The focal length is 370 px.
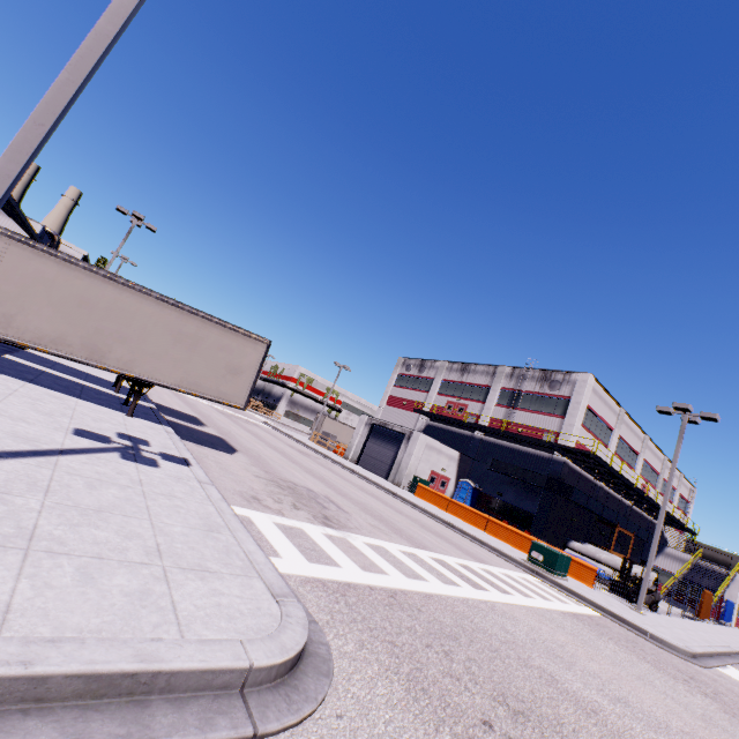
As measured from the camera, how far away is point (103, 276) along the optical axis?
36.3 feet

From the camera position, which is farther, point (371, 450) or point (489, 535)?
point (371, 450)

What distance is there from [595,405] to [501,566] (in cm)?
2297

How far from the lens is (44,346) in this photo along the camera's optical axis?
1045cm

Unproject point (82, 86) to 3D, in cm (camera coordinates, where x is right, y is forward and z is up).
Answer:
(-326, 420, 322)

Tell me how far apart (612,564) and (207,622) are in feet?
111

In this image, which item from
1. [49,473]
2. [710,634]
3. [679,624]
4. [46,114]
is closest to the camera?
[46,114]

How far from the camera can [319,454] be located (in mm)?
32375

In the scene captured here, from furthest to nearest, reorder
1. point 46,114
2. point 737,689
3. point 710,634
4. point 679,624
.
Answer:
point 710,634
point 679,624
point 737,689
point 46,114

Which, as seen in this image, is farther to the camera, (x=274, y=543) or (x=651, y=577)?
(x=651, y=577)

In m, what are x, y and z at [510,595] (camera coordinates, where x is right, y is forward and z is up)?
(4.25, 11.09, -6.78)

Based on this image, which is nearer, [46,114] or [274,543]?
[46,114]

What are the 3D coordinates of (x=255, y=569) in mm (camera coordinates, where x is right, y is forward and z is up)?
(-1556, 5055, -2741)

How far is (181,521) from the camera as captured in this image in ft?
18.4

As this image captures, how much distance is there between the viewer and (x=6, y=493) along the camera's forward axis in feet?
14.1

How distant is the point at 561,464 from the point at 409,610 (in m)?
27.6

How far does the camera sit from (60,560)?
3537mm

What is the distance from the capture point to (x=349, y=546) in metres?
8.99

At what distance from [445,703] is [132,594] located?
3.72 m

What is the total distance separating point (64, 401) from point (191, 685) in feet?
33.6

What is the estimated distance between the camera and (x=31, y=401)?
345 inches

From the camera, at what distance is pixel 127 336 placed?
11570 mm

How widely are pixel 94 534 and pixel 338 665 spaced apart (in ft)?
10.4
